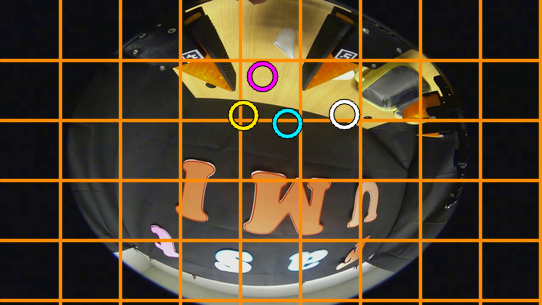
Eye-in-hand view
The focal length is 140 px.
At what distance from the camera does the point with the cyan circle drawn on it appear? Close to 23.5 inches.
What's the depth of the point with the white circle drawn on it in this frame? Roughly 23.5 inches from the viewpoint.
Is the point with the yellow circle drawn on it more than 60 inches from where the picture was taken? No
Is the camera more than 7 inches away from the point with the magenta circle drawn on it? Yes
